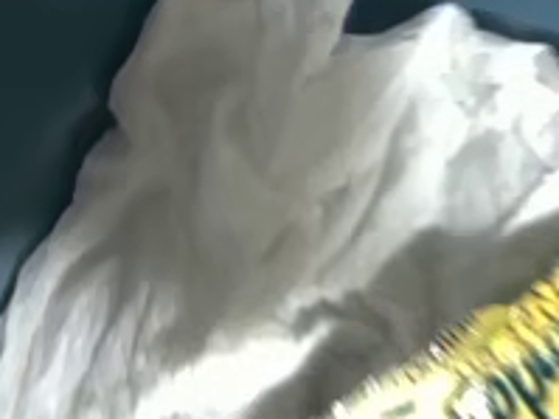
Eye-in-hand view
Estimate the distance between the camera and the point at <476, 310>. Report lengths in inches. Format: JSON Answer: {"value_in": 6.7}
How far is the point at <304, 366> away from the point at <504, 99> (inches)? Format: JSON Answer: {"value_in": 2.5}
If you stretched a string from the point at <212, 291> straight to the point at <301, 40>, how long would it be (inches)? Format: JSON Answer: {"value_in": 1.9}
